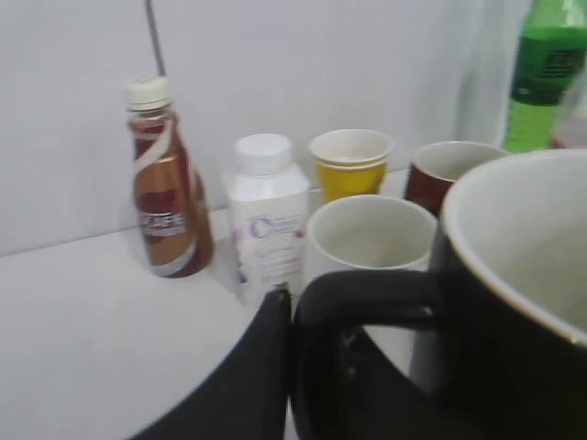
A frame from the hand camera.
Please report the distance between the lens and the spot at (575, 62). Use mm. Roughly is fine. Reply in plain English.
Depth: 406 mm.

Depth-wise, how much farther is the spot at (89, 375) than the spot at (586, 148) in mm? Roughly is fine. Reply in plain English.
It's 114 mm deeper.

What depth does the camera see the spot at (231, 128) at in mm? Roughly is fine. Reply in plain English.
About 446 mm.

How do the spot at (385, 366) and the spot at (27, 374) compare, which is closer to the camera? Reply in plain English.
It looks like the spot at (385, 366) is nearer.

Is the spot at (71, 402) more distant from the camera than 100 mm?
Yes

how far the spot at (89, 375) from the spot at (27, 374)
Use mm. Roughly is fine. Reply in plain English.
Close to 42 mm.

